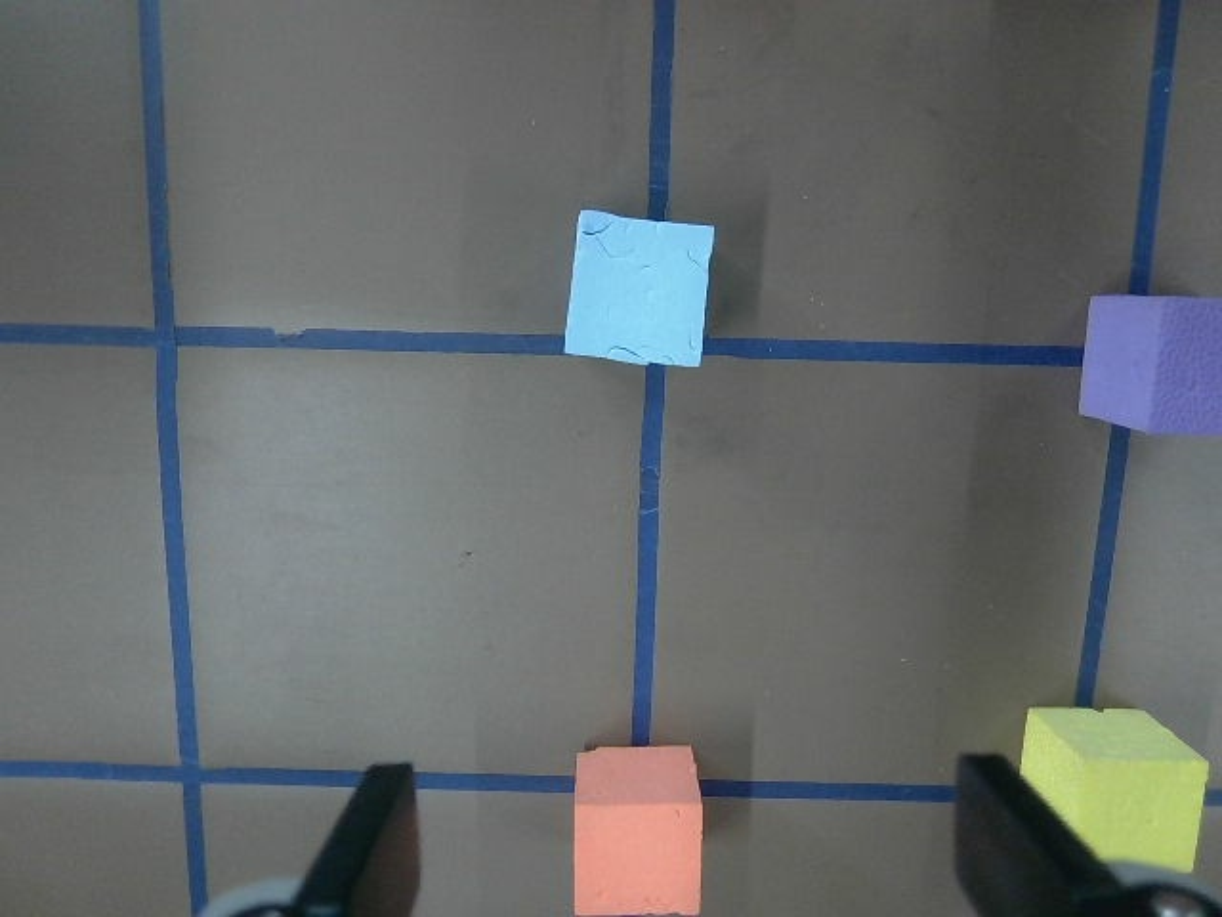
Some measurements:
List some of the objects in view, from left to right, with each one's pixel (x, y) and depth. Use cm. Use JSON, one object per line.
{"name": "light blue cube", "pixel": [638, 287], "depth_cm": 38.0}
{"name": "orange cube", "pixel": [638, 810], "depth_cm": 42.2}
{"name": "yellow cube", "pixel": [1121, 780], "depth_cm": 41.4}
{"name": "purple cube", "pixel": [1152, 363], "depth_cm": 38.4}

